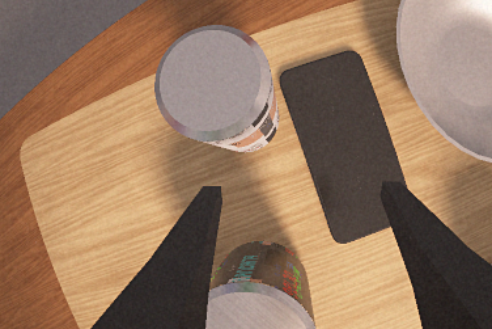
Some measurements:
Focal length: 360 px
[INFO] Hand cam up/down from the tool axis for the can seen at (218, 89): up
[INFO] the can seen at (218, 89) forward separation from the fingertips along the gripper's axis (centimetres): 3
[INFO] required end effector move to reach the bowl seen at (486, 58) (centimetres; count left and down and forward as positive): (-18, -2, +17)
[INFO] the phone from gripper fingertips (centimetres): 15
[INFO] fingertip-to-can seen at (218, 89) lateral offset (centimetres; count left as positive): +3
